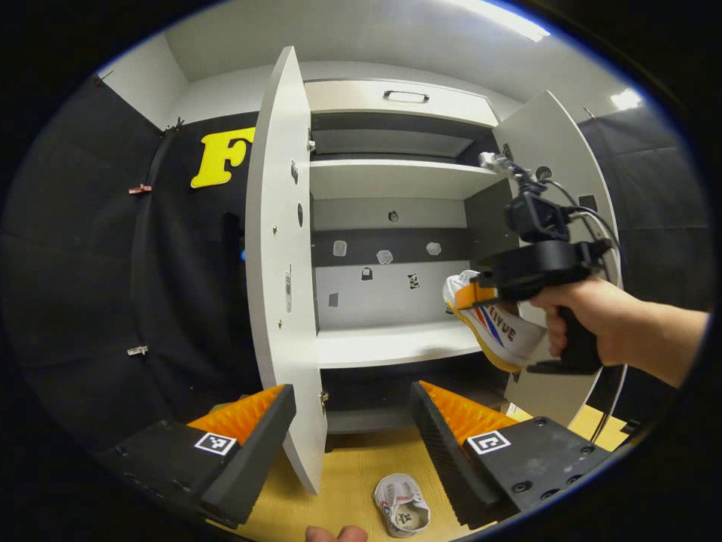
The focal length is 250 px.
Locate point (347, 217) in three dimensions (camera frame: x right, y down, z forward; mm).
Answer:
(-41, -185, 710)

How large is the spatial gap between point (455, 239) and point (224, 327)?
0.870 meters

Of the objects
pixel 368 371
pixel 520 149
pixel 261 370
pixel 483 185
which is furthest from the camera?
pixel 368 371

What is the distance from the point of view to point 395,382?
62.2 cm

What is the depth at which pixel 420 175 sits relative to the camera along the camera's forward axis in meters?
0.539

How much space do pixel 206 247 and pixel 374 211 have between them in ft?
1.983

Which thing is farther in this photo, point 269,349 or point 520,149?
point 520,149

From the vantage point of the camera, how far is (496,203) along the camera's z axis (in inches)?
22.15

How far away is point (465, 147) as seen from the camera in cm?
64.9

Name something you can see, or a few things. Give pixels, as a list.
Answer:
- wooden tabletop (351, 482)

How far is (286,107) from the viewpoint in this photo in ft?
0.740

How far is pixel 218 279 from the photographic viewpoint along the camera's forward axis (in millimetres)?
740

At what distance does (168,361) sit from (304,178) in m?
0.968

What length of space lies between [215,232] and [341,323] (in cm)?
57.2

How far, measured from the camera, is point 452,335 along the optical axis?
545mm

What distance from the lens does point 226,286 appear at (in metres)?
0.745

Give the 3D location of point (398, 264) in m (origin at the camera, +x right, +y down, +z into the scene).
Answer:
(0.114, -0.022, 0.727)

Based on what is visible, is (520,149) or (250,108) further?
(250,108)
